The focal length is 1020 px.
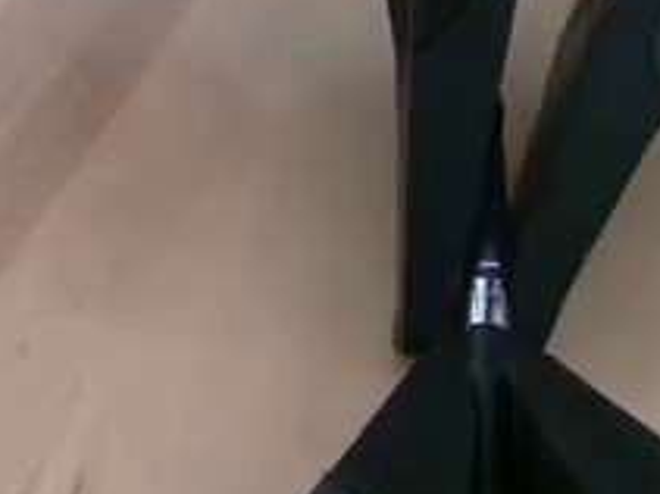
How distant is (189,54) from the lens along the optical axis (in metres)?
0.159

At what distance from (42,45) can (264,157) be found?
42 mm

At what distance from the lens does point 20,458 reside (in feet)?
0.378

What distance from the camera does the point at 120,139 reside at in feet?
0.482

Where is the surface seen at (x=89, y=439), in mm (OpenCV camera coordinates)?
(-27, 22, 117)

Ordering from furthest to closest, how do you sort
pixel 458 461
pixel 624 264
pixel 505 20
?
pixel 624 264 → pixel 505 20 → pixel 458 461

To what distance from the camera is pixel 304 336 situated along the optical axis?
12.7 centimetres

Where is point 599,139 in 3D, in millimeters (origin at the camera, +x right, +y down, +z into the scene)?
(30, -12, 112)

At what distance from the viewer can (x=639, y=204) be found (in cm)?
14.3

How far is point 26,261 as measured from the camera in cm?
13.3

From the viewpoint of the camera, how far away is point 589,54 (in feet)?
0.367

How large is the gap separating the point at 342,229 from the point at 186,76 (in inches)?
1.49

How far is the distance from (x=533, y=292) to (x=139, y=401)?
0.047 m

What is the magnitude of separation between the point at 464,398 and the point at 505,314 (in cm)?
2.2

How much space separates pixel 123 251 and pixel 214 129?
2.5cm

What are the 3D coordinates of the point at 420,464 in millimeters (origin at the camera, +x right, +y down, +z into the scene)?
(7, 17, 78)

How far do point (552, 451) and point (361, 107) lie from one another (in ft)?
0.273

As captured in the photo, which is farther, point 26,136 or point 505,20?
point 26,136

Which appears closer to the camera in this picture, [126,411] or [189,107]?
[126,411]

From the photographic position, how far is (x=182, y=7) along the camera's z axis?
166 millimetres

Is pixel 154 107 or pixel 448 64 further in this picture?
pixel 154 107

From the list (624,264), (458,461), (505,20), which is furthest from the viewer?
(624,264)

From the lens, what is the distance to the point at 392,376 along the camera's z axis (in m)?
0.123
